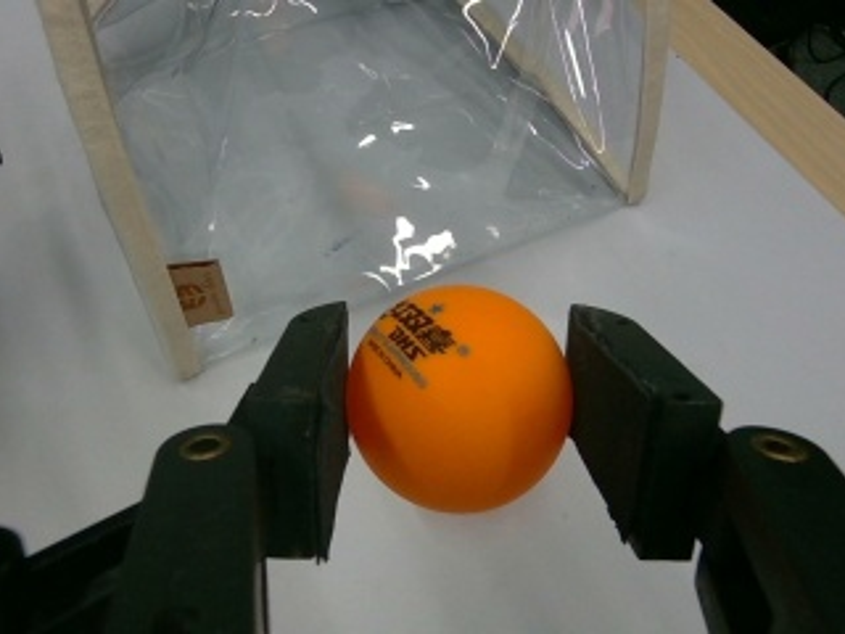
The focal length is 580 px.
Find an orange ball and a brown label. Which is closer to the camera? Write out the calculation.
Orange ball: at (455, 381), depth ≈ 7.0 cm
Brown label: at (196, 276), depth ≈ 20.7 cm
Depths: 7.0 < 20.7
Closer to the camera: orange ball
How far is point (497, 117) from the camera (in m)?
0.331
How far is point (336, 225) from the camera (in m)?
0.286
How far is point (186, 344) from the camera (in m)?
0.226
